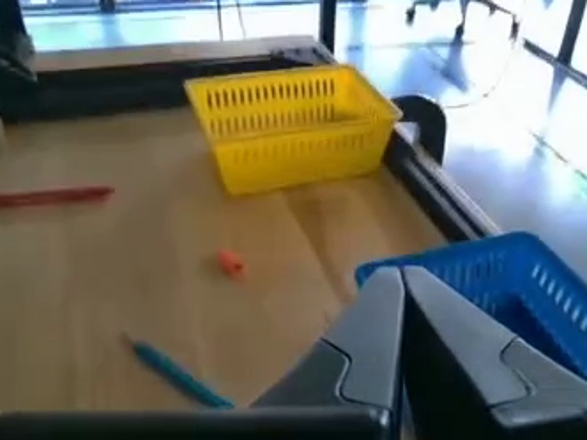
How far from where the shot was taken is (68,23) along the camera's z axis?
3.25 metres

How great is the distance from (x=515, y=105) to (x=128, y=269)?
2.48 metres

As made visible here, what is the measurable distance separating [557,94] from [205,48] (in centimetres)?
240.6

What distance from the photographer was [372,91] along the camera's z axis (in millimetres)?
483

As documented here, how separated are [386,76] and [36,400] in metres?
2.64

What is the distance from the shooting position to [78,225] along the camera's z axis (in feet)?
1.36

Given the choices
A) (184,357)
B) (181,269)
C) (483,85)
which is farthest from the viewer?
(483,85)

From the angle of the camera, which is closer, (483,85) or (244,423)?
(244,423)

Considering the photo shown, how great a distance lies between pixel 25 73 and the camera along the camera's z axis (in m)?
0.55

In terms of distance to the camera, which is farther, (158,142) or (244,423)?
(158,142)

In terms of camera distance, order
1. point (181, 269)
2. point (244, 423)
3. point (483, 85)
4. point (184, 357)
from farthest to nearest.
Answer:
point (483, 85) → point (181, 269) → point (184, 357) → point (244, 423)

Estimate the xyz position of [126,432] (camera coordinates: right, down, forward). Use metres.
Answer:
(-0.010, 0.013, 0.037)

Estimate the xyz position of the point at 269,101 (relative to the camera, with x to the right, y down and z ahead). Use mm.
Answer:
(-20, -106, 513)

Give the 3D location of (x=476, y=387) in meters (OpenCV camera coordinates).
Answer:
(0.020, 0.018, 0.062)

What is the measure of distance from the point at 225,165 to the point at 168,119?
15.0 centimetres

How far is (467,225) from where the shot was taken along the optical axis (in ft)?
1.28

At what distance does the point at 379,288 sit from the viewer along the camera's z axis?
9.3cm

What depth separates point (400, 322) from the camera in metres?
0.08

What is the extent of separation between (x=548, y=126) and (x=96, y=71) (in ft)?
7.24

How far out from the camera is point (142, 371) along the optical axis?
1.032ft

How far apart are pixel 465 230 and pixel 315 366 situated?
0.34m

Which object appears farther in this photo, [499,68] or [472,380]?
[499,68]

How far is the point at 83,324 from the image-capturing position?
13.45 inches
